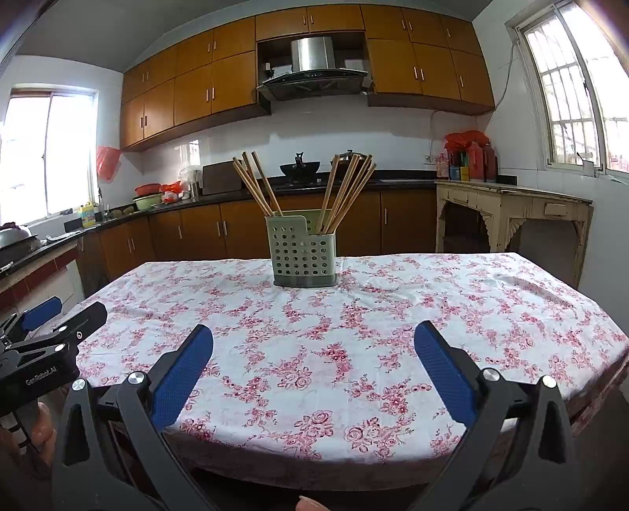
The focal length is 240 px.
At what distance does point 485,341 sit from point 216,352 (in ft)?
1.238

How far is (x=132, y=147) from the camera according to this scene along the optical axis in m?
1.867

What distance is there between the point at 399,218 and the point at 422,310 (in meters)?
1.348

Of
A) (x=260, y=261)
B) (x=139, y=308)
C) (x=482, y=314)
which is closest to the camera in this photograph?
(x=482, y=314)

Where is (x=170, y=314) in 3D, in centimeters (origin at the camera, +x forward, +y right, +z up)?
(39.4, -27.5, -11.2)

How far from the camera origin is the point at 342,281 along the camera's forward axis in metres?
0.499

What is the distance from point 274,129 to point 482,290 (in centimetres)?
214.3

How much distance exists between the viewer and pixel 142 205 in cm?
199.0

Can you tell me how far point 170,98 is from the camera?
159.8 cm

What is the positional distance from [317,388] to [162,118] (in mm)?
2475

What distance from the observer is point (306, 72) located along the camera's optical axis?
1413mm

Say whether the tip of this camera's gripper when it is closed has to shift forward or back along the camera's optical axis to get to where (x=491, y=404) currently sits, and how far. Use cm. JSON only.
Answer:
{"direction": "back", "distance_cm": 8.1}

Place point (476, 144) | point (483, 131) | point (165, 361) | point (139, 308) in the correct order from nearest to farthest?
point (165, 361) → point (139, 308) → point (476, 144) → point (483, 131)

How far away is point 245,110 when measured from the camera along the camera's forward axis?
5.651 feet

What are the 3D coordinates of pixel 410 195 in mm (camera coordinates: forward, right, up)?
(1537, 656, 407)

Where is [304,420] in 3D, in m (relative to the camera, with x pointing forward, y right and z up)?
(0.196, -0.009, -0.161)

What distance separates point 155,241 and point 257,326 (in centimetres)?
198.6

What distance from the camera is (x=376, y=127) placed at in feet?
6.283

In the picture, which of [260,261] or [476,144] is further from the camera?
[476,144]

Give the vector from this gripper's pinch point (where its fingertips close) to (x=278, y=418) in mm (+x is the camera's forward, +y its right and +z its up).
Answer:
(69, -37, -125)

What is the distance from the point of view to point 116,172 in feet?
5.880

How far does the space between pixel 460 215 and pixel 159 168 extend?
2958 millimetres

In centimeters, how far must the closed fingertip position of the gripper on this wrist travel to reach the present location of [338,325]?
23.5

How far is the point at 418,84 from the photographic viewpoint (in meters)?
1.424

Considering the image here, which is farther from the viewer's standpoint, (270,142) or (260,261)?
(270,142)

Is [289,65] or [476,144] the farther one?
[289,65]

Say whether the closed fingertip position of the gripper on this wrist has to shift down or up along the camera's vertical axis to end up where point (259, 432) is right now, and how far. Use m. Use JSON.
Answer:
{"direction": "down", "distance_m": 0.132}
